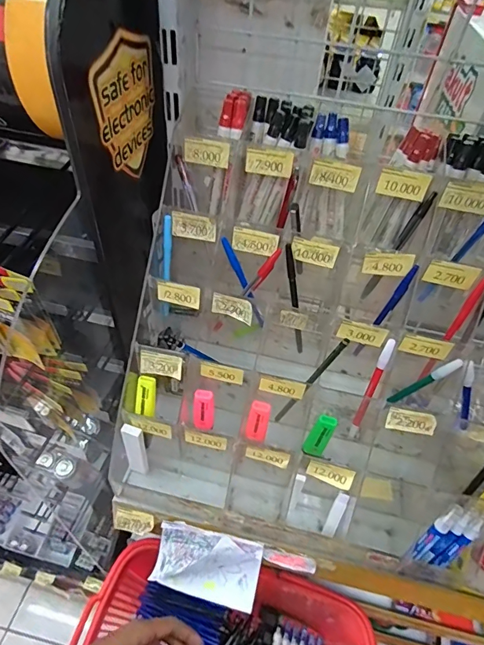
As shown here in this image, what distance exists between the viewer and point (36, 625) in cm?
127.4

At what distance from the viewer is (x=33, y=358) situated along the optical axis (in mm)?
443

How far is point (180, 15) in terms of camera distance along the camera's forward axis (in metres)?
0.407

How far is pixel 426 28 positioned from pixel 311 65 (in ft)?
1.788

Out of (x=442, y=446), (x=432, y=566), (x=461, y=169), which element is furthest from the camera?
(x=442, y=446)

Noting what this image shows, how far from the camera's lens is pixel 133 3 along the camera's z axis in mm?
414

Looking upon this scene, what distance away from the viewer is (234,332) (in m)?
0.532

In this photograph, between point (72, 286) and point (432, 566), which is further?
point (72, 286)

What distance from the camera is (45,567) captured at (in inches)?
46.16

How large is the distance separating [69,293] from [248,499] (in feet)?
1.452

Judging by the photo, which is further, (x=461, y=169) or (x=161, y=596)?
(x=161, y=596)

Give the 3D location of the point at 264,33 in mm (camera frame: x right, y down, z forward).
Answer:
(26, -327, 458)

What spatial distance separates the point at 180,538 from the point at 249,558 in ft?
0.295

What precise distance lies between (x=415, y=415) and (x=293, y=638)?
21.00 inches

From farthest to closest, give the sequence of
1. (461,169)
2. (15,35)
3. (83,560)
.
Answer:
(83,560), (461,169), (15,35)

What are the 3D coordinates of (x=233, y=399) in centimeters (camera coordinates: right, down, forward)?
(-1.2, 10.3, 54.3)

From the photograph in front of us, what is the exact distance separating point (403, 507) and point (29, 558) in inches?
45.63

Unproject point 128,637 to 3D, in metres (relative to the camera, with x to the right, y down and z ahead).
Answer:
(-0.118, 0.329, 0.423)

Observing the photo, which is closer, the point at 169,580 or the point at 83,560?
the point at 169,580

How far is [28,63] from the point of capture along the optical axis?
33.7 cm

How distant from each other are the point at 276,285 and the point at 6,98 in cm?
32.6

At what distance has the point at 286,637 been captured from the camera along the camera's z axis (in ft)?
2.324

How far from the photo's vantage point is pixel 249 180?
48.8 cm
